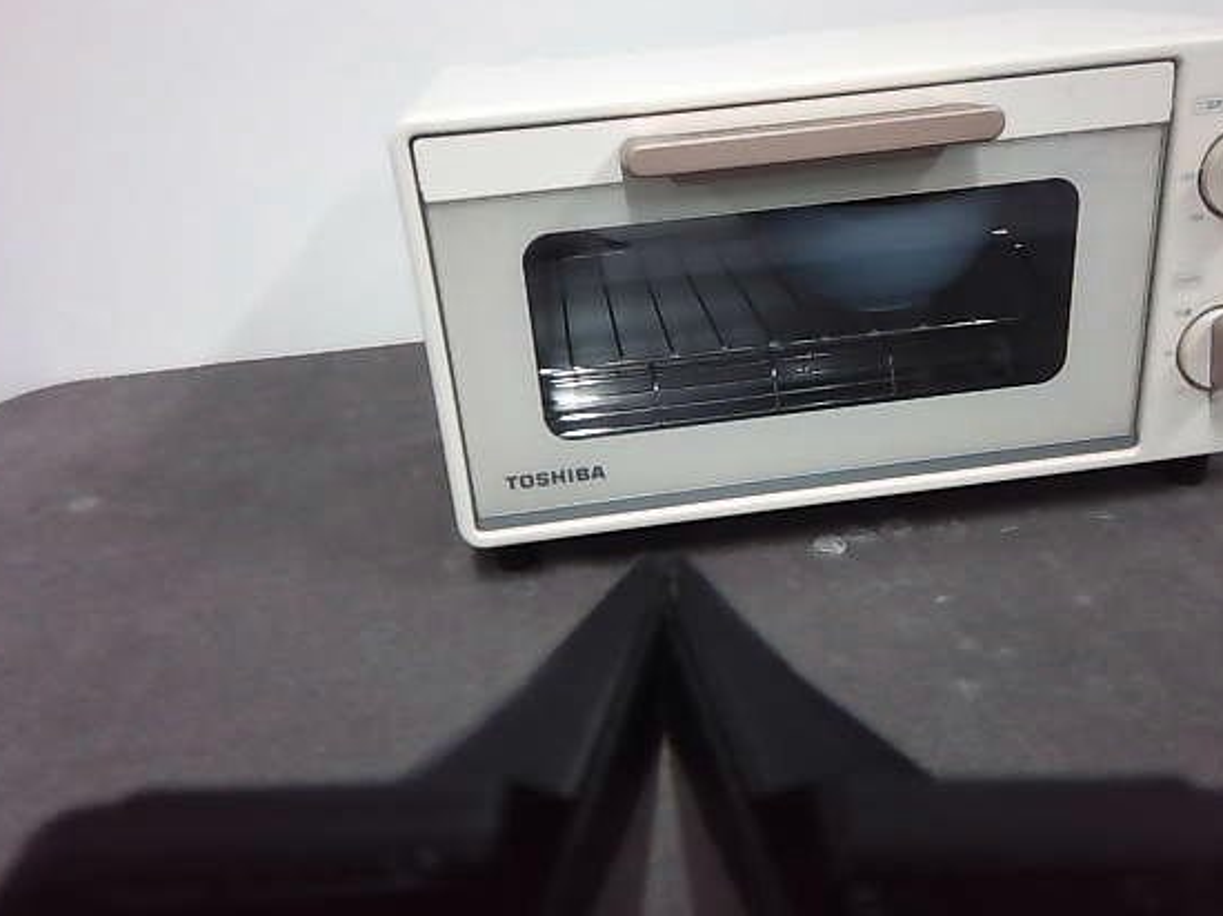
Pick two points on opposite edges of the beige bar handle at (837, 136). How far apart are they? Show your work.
Real span ≈ 13.7 cm
Opposite edges: (620, 160), (1003, 119)
Span in pixels = √((1003 - 620)² + (160 - 119)²) = 385 px
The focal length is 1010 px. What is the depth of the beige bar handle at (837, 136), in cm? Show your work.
Distance from the camera = focal length × real span / span in pixels = 1010 × 13.7 / 385 = 35.9 cm
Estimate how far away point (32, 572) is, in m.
0.488
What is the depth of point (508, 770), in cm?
8.0
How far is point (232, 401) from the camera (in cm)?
67.6
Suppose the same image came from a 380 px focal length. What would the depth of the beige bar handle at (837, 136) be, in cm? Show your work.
Distance from the camera = focal length × real span / span in pixels = 380 × 13.7 / 385 = 13.5 cm
